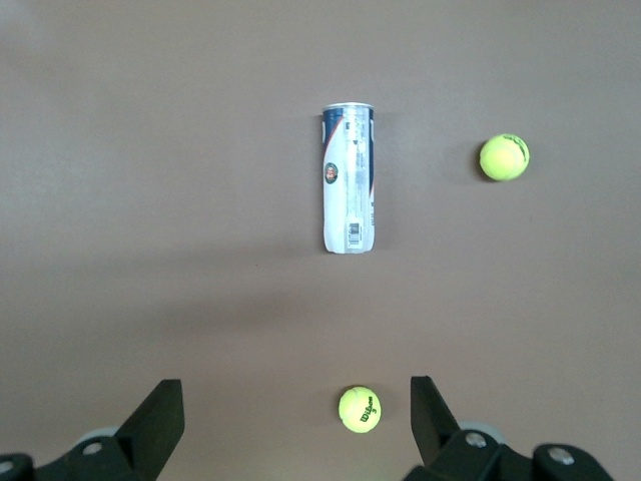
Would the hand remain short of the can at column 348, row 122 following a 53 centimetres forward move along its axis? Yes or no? no
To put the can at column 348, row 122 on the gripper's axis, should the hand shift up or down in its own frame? Move up.
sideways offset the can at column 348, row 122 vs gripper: Should be 4.9 centimetres to the right.
